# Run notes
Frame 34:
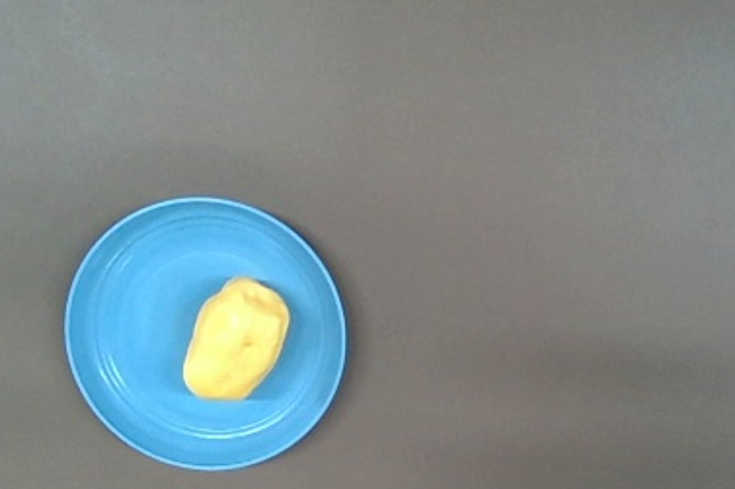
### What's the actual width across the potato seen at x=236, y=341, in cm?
6.0 centimetres or so.

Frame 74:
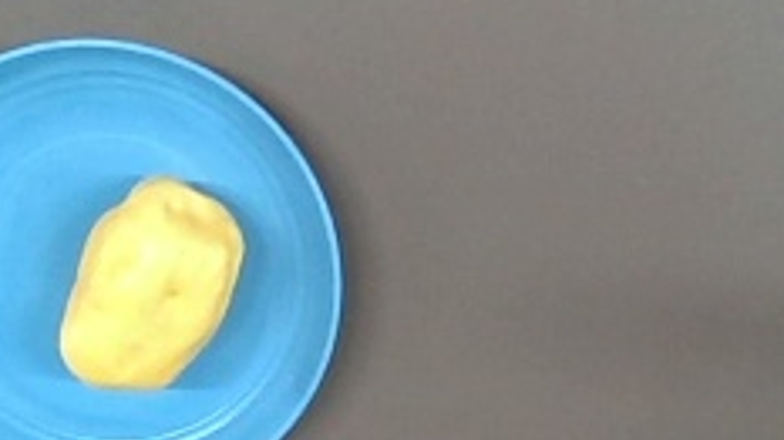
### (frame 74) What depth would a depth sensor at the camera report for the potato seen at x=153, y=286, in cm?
50.2 centimetres or so.

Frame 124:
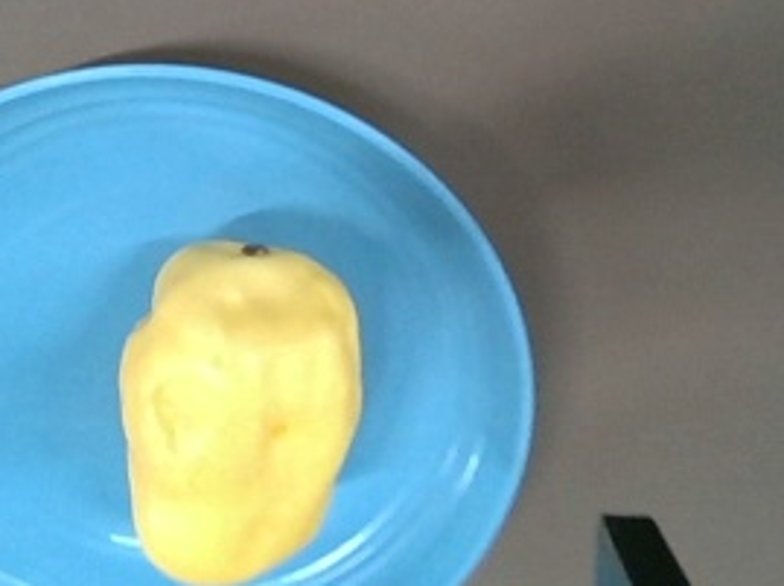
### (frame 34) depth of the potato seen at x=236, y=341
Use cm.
50.3 centimetres, roughly.

